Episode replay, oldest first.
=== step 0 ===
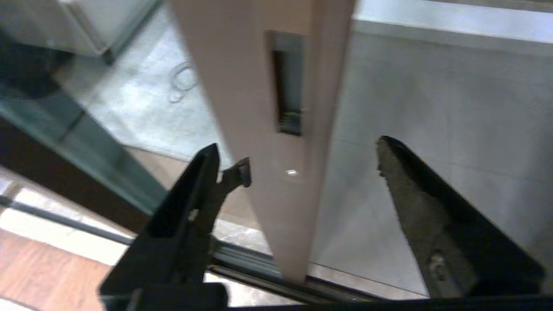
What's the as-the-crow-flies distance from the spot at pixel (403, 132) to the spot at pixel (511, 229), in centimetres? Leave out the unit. 61.2
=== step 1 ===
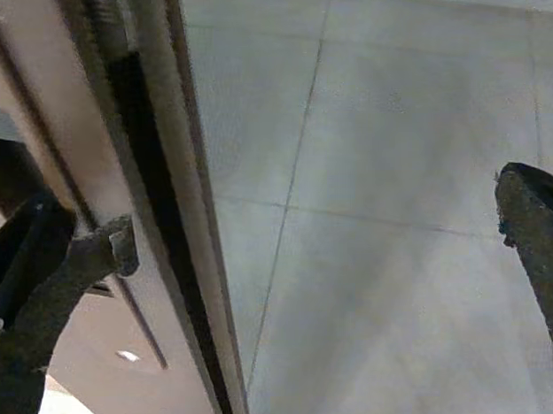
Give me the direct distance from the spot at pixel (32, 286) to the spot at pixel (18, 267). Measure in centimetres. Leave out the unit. 0.8
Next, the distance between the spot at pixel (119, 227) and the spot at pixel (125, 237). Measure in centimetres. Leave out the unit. 0.5
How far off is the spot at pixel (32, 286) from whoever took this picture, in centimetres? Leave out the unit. 16.9
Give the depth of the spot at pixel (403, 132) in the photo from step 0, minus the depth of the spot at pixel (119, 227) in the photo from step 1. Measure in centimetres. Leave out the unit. 118.1
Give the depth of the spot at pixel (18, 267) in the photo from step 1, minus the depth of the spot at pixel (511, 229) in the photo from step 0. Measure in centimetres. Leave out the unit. -101.7
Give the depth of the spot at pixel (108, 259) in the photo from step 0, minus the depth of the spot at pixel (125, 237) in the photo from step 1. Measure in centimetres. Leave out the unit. 88.3
